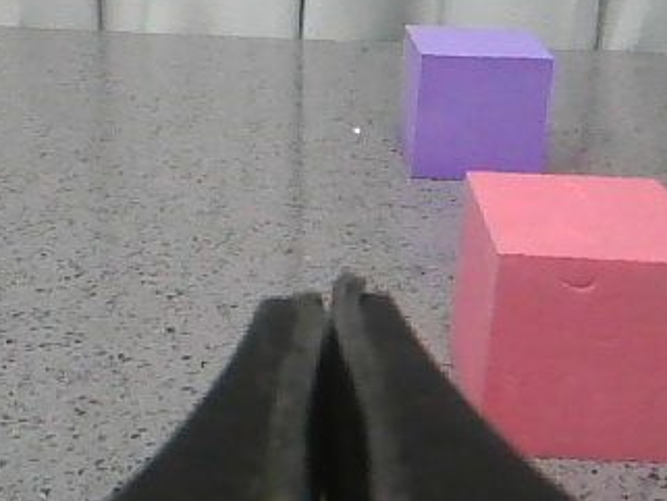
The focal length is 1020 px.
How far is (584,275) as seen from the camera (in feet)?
0.86

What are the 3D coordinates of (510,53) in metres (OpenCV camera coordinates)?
(0.080, -0.089, 0.457)

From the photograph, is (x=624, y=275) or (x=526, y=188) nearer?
(x=624, y=275)

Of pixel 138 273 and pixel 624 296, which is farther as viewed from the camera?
pixel 138 273

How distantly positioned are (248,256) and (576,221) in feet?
0.48

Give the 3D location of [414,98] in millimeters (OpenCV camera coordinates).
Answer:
(38, -70, 466)

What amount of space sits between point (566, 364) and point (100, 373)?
137mm

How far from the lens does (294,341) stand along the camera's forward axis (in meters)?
0.11

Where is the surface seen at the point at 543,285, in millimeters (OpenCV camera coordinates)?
(54, 9, 265)

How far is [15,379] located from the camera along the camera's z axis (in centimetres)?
31.0

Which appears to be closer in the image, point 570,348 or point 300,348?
point 300,348

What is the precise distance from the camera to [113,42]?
2.243ft

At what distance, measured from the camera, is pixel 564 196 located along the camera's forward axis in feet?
0.98

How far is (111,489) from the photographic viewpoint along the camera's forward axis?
267 mm

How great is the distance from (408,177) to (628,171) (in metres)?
0.11

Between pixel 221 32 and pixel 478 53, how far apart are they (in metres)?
0.31

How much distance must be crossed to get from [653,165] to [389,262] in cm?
18.5

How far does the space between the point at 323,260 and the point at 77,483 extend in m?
0.15

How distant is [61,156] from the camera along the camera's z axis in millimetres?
481

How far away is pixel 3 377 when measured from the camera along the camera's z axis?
1.020 ft

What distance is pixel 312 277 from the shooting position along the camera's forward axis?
0.38m

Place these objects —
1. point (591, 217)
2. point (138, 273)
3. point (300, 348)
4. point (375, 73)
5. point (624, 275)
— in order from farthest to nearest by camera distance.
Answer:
point (375, 73), point (138, 273), point (591, 217), point (624, 275), point (300, 348)

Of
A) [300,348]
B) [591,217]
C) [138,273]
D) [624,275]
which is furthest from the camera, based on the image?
[138,273]
